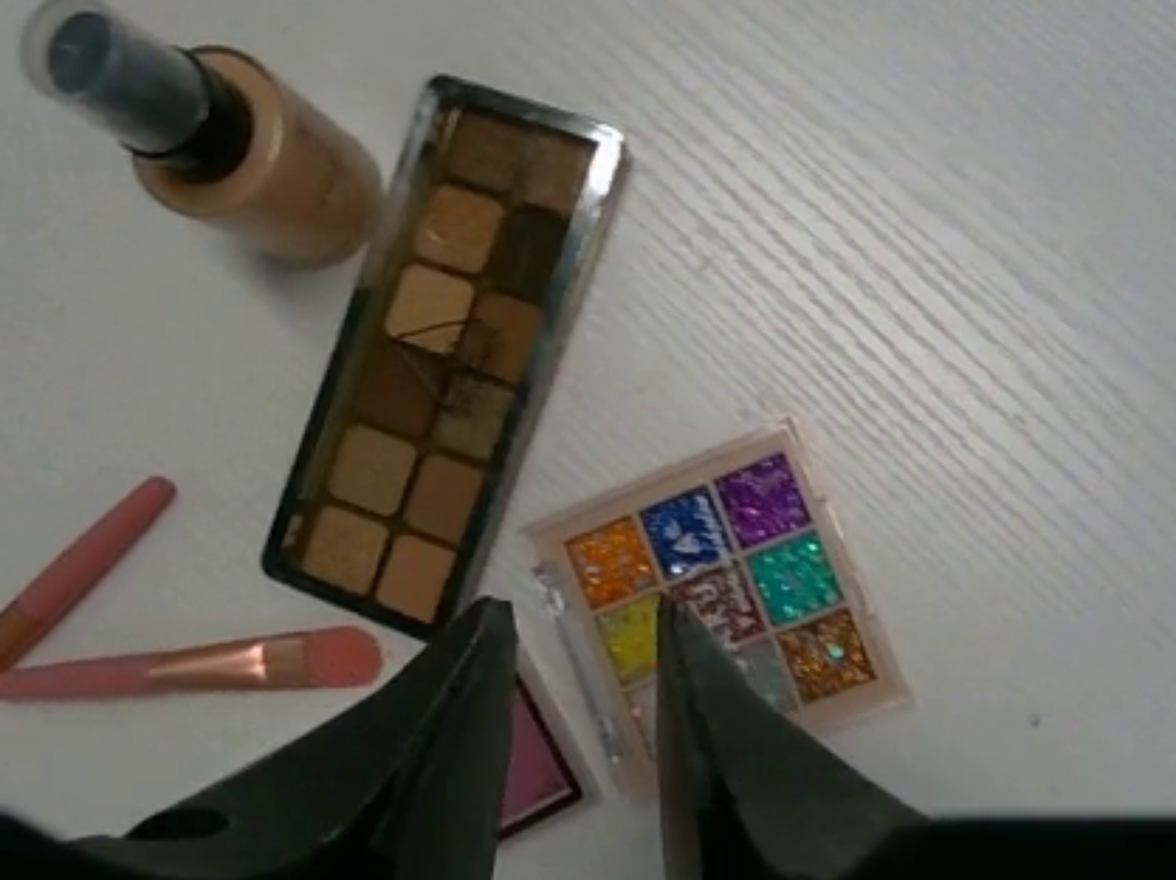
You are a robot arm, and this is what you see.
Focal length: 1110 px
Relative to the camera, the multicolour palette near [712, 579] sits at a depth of 257 millimeters.
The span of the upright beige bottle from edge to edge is 35 millimeters.
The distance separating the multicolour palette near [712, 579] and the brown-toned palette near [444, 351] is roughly 85 millimeters.
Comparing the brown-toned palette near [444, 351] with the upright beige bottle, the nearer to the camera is the upright beige bottle.
